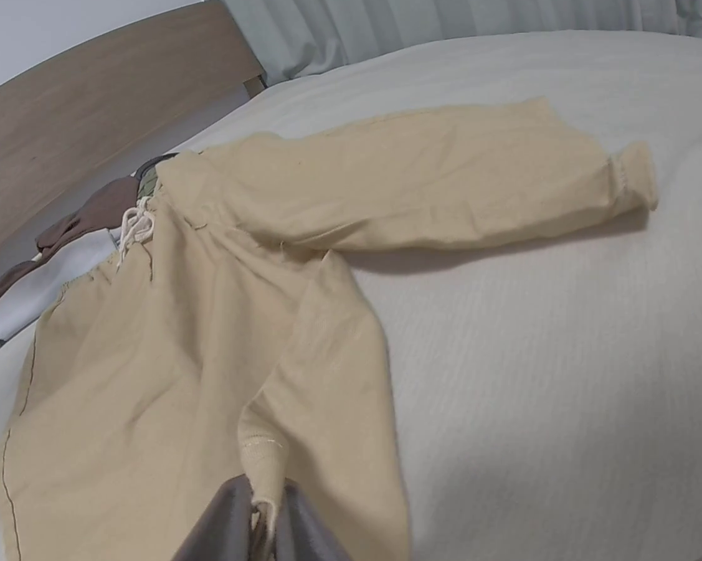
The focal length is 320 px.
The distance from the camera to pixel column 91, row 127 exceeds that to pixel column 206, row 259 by 52.9 centimeters.
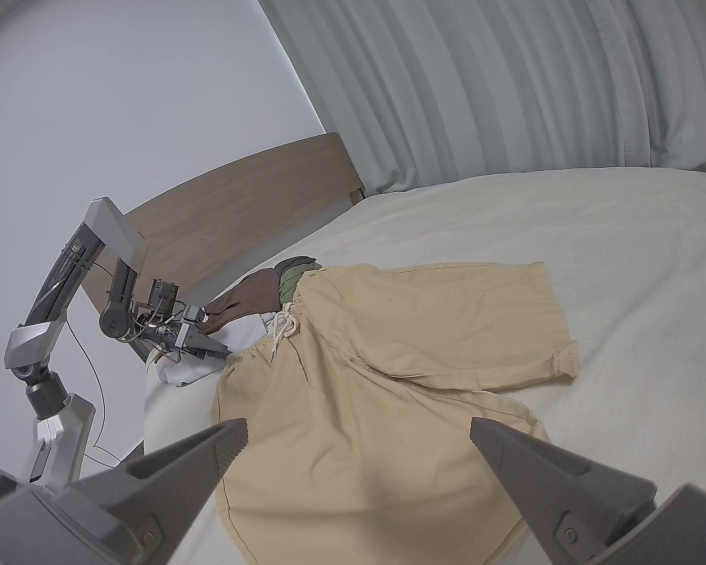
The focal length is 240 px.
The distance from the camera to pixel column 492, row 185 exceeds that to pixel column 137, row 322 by 44.9 centimeters.
